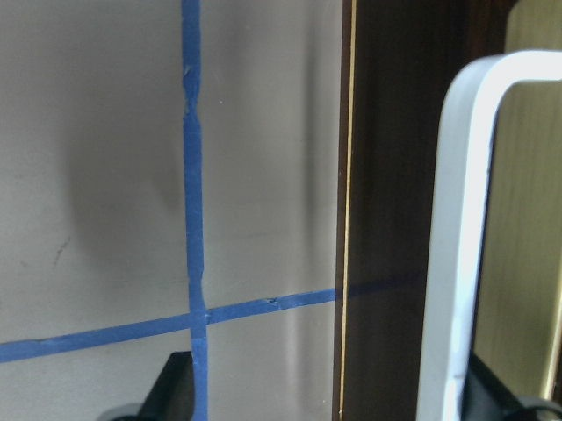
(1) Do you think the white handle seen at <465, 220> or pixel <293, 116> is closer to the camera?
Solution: white handle seen at <465, 220>
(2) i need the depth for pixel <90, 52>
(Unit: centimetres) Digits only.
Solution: 20.3
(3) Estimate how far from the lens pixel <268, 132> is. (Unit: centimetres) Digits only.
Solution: 25.0
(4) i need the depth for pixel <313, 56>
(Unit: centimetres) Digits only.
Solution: 25.2
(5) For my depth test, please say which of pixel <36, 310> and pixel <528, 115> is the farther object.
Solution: pixel <36, 310>
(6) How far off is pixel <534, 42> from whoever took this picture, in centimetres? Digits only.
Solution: 13.8
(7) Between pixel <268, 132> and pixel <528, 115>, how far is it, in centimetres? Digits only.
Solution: 14.9
